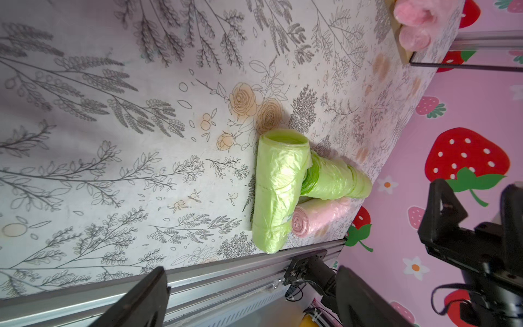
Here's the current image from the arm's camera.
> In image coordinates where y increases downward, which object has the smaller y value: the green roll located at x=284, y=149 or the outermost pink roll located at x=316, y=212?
the green roll
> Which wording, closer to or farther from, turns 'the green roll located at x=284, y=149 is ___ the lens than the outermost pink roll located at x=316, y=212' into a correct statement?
closer to
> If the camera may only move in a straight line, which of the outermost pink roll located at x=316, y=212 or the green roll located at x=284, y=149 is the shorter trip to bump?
the green roll
